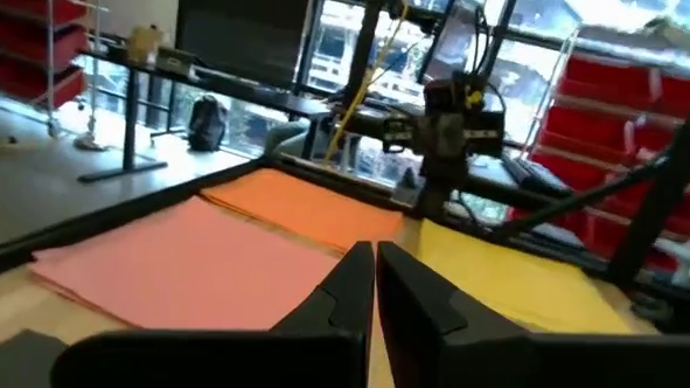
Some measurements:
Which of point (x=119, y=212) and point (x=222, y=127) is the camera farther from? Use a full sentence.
Of point (x=119, y=212) and point (x=222, y=127), the more distant from the viewpoint is point (x=222, y=127).
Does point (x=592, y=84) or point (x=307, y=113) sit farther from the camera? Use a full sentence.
Of the two, point (x=592, y=84) and point (x=307, y=113), the farther is point (x=592, y=84).
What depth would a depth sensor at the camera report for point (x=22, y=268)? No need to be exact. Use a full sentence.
The depth of point (x=22, y=268) is 0.4 m.
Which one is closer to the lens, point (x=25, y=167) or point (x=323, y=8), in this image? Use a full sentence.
Between point (x=25, y=167) and point (x=323, y=8), the one that comes first in depth is point (x=25, y=167).
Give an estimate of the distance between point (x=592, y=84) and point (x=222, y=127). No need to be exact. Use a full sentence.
The distance separating point (x=592, y=84) and point (x=222, y=127) is roughly 2.8 m.
